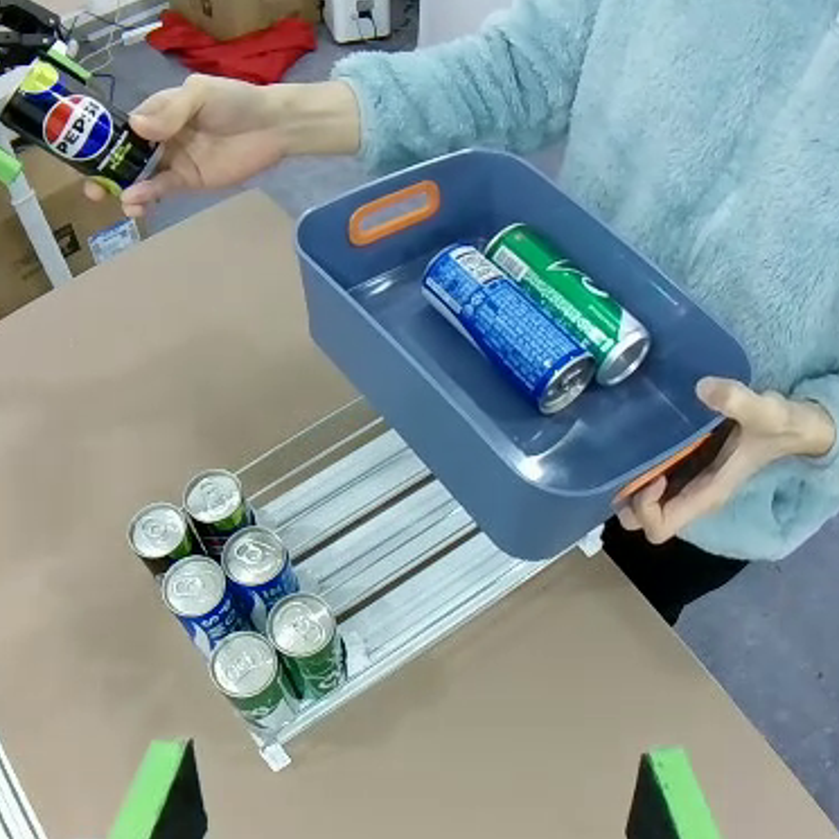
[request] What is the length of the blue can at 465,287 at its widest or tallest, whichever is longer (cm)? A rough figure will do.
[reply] 14
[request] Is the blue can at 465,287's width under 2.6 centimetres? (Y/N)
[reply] N
